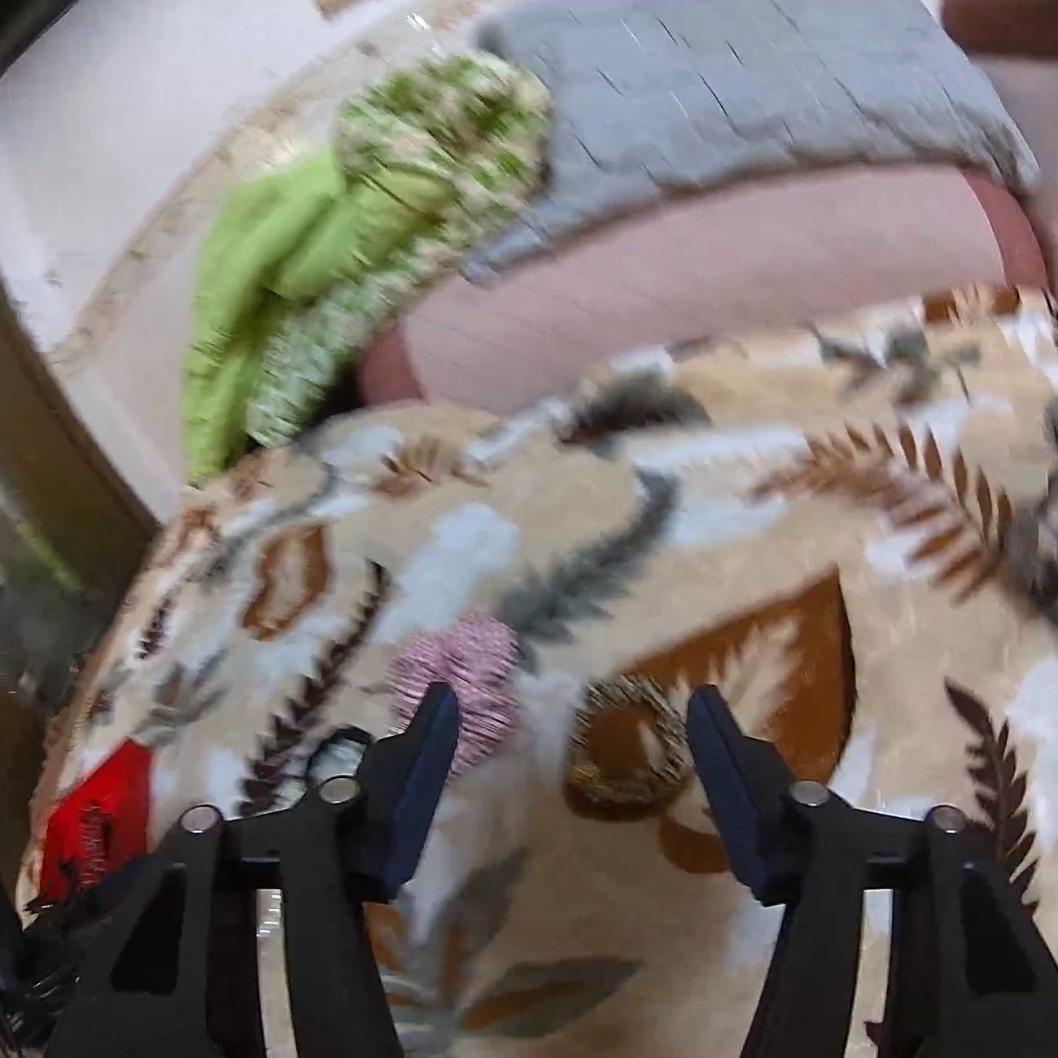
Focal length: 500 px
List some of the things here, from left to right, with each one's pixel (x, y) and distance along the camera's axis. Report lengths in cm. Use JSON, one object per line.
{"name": "green patterned scarf", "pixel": [299, 267], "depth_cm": 43.4}
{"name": "pink scrunchie", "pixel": [477, 656], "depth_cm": 24.7}
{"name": "pink cushion", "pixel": [790, 251], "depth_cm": 35.0}

